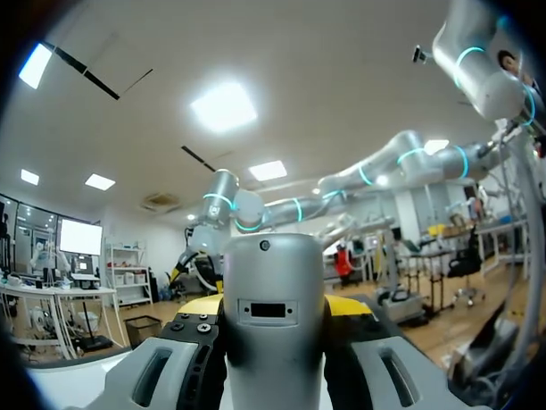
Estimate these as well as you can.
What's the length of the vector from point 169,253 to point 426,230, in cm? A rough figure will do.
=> 728
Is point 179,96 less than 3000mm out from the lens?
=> yes
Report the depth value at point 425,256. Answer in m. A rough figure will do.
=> 1.44
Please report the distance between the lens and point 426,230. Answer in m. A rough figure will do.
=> 3.68
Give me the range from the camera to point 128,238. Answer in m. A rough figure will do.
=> 3.82
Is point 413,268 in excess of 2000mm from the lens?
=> yes
